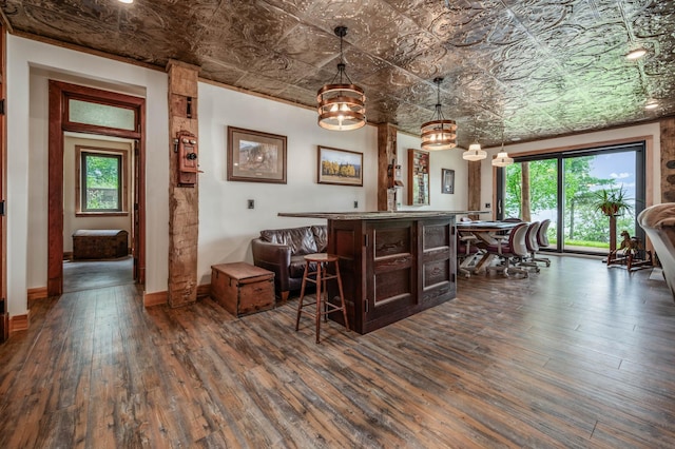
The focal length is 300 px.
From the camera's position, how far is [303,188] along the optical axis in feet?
16.0

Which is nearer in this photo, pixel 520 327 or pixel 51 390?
pixel 51 390

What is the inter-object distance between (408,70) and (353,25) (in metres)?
1.16

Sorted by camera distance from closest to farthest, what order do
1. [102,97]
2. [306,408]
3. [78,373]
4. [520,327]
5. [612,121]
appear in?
[306,408] < [78,373] < [520,327] < [102,97] < [612,121]

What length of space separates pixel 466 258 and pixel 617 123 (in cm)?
422

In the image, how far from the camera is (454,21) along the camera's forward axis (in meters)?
2.72

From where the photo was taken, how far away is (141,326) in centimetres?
283

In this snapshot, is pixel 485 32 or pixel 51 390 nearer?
pixel 51 390

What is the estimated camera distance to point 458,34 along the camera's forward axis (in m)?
2.92

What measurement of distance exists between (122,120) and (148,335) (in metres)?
3.14

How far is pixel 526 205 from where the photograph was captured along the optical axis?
7.61m

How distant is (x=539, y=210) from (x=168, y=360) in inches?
330

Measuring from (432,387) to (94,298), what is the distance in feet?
13.1

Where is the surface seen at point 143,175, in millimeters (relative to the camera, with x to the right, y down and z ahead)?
(-2406, -610, 3684)

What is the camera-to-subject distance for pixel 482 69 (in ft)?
12.0

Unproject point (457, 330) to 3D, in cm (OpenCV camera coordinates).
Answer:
(110, 97, 272)

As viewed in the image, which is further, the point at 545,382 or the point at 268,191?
the point at 268,191

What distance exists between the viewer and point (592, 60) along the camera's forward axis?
3477 millimetres

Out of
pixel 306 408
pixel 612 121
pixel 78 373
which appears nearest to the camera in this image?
pixel 306 408

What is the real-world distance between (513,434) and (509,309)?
6.96 feet

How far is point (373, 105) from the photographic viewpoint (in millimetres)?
4961

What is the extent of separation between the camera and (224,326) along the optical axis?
9.35ft

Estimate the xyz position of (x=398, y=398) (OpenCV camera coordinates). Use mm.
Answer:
(357, 1029, 1746)
